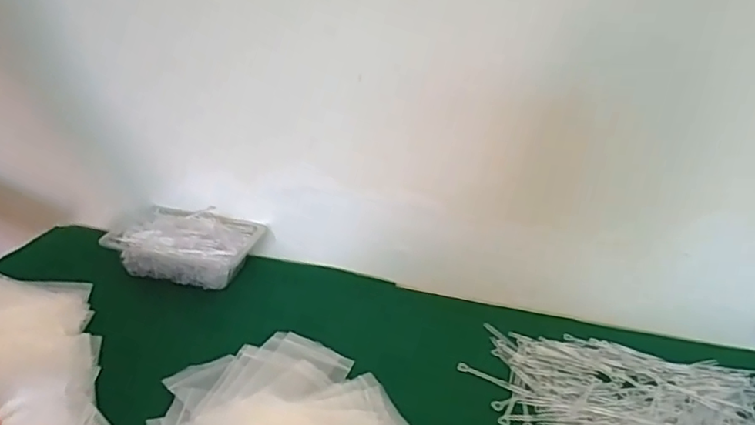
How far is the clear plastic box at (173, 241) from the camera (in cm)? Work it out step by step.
Endpoints: (104, 234), (245, 259)
True size ~ 19.2 cm
Apparent size = sqrt((245 - 104)**2 + (259 - 234)**2) = 143 px
Focal length ~ 580 px
Distance = focal length * true size / apparent size = 580 * 19.2 / 143 = 77.9 cm
